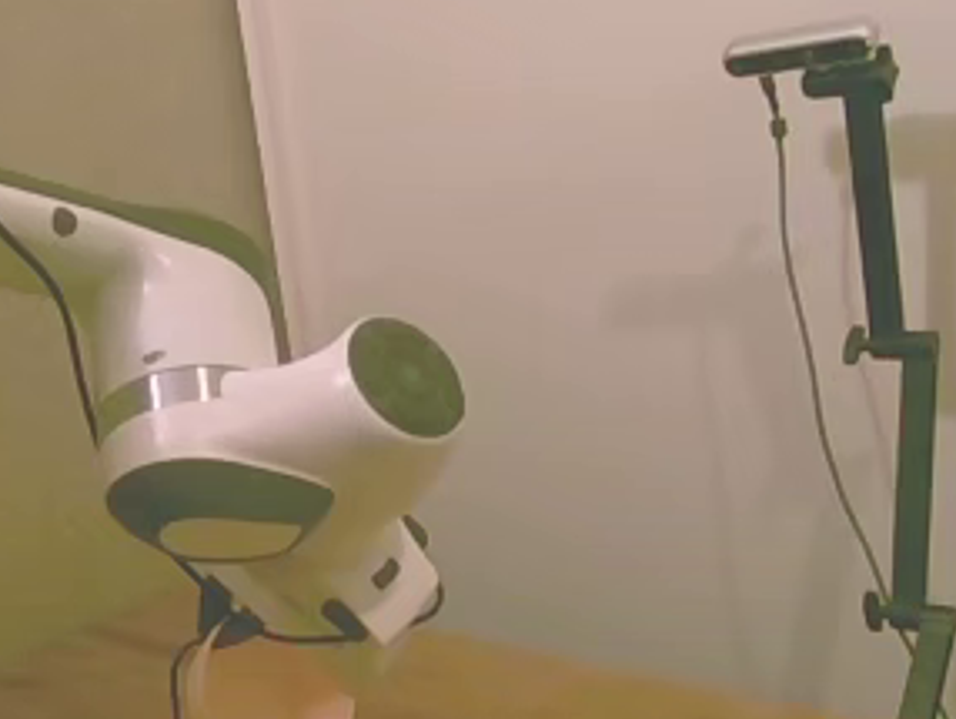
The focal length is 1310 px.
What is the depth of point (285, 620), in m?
0.801
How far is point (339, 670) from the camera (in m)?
0.798
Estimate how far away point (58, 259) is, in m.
0.626
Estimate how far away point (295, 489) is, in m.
0.626
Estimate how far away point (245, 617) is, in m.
0.843
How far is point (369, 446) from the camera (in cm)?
62.1
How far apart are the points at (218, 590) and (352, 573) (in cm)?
14.5
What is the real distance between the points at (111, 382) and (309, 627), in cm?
22.8
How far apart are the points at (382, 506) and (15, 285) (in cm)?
21.1
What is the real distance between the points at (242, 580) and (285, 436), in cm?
21.3
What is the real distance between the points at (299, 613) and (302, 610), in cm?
0.5
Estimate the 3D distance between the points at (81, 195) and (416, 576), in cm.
28.6
